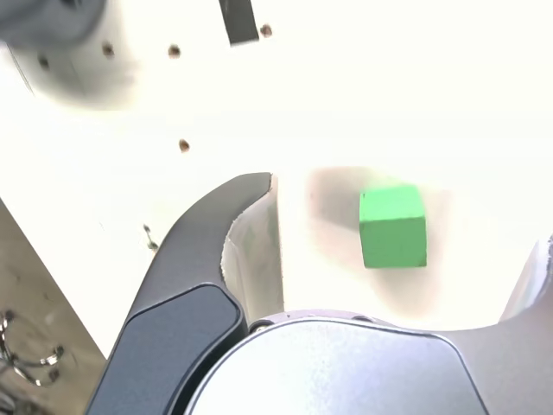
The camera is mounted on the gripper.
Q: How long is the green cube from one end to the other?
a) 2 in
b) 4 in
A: a) 2 in
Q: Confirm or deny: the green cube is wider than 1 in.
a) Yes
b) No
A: a) Yes
